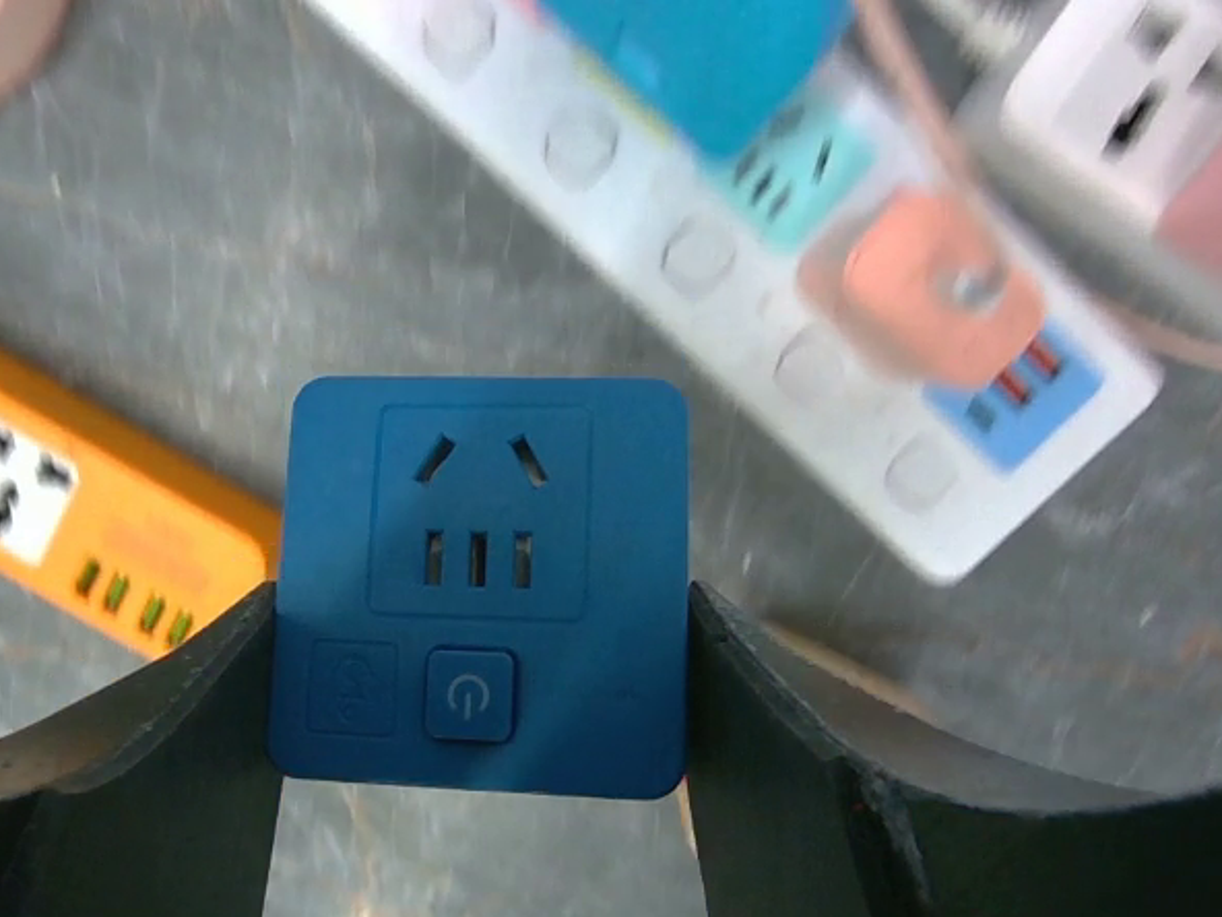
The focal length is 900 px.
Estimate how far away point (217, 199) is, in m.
0.270
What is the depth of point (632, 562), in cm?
12.2
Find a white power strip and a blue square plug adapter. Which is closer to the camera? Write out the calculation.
White power strip: at (581, 153), depth ≈ 23.0 cm
Blue square plug adapter: at (484, 521), depth ≈ 12.5 cm
Compare the depths: 12.5 < 23.0
Answer: blue square plug adapter
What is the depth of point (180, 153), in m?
0.268
